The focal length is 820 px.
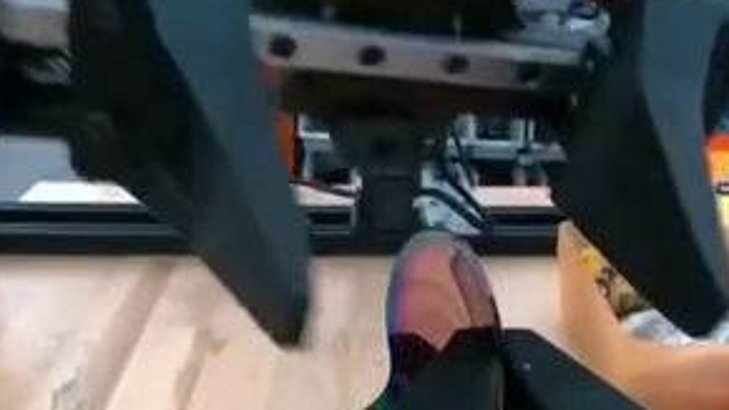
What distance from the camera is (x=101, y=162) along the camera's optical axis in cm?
16.8

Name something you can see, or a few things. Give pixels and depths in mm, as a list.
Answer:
- iridescent spoon (441, 298): 113 mm

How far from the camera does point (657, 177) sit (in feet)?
0.53

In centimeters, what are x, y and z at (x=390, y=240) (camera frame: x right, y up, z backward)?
(2.3, -3.0, -68.7)

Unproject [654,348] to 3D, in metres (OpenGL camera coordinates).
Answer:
(0.155, -0.076, -0.424)

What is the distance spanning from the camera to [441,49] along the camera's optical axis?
186 millimetres

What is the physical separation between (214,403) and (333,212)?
27.7 cm

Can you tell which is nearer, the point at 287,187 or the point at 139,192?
the point at 287,187

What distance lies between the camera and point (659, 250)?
0.16 m

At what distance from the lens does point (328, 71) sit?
0.19 m

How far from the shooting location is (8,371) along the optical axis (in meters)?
0.52

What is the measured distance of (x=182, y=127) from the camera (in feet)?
0.48

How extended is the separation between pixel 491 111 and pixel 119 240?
543mm

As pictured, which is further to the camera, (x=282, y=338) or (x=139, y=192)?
(x=139, y=192)

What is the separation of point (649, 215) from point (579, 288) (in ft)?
1.23

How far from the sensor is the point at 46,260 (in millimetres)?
678

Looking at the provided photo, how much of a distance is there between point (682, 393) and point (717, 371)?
22mm

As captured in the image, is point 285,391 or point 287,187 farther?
point 285,391
